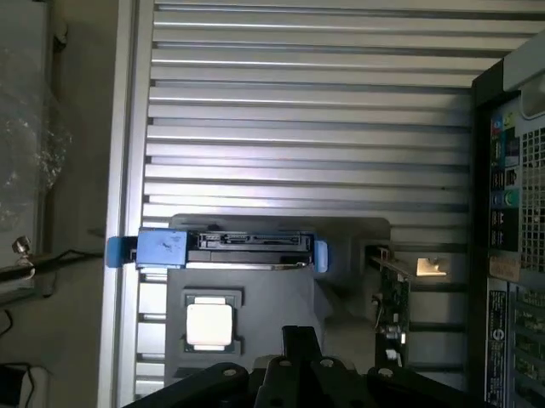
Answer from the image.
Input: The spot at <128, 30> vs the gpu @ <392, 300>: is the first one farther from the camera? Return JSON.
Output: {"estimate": true}
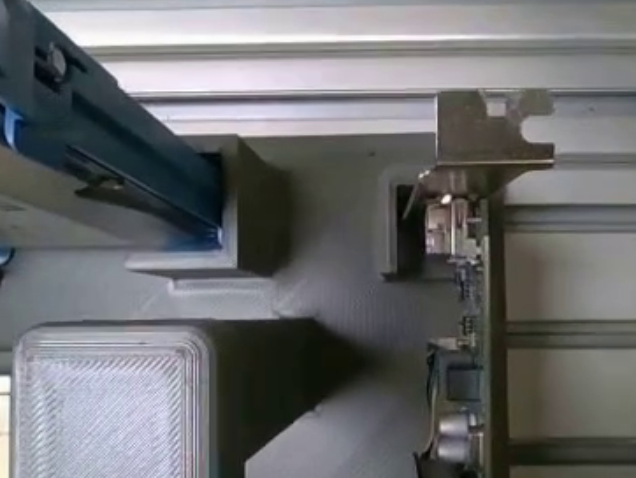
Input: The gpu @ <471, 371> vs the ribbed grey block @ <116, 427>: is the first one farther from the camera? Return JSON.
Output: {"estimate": true}
